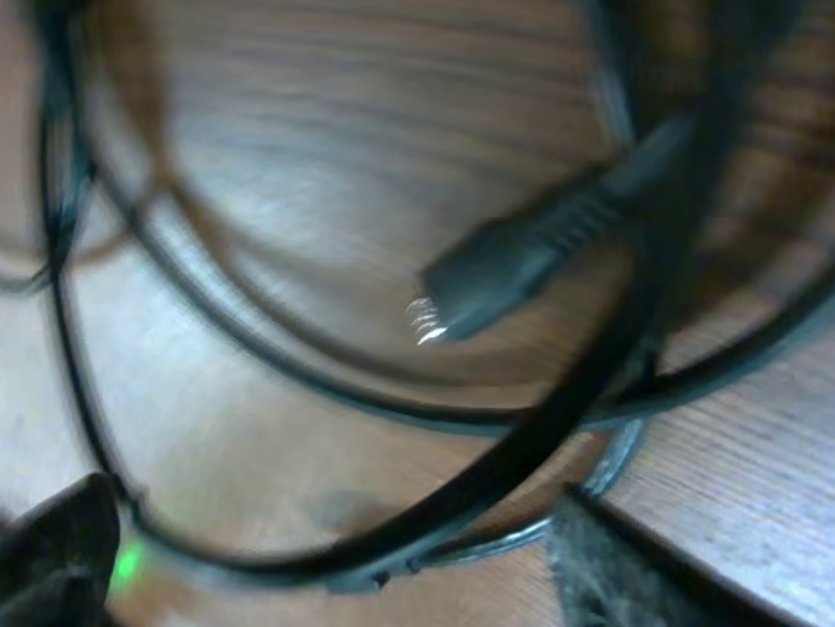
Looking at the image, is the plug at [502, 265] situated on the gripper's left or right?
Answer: Right
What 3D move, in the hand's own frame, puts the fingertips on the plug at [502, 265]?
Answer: Right: 1.2in; up: 1.3in; forward: 1.2in
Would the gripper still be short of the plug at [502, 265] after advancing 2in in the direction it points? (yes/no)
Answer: No
